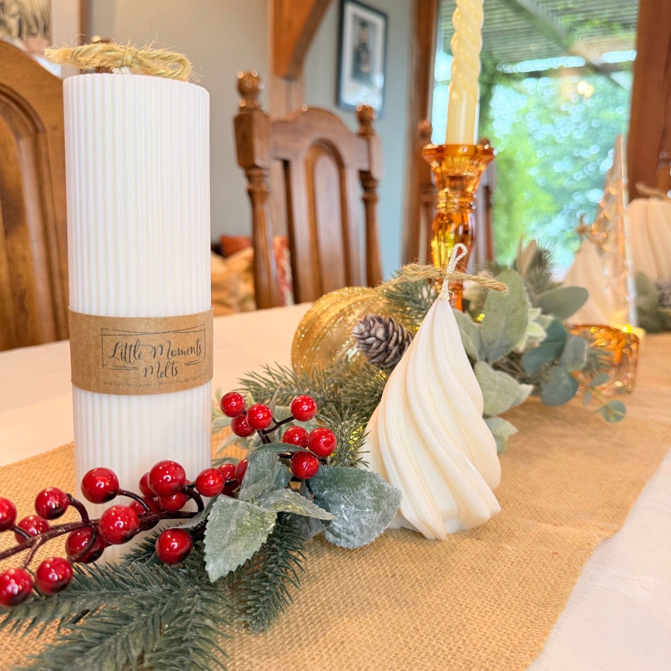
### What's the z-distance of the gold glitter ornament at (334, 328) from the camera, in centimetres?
Approx. 68.1 centimetres

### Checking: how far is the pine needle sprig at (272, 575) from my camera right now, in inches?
Approx. 16.7 inches

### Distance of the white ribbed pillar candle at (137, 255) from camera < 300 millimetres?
No

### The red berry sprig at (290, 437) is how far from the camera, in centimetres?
Approx. 45.6 centimetres

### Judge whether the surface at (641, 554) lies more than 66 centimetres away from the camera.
No

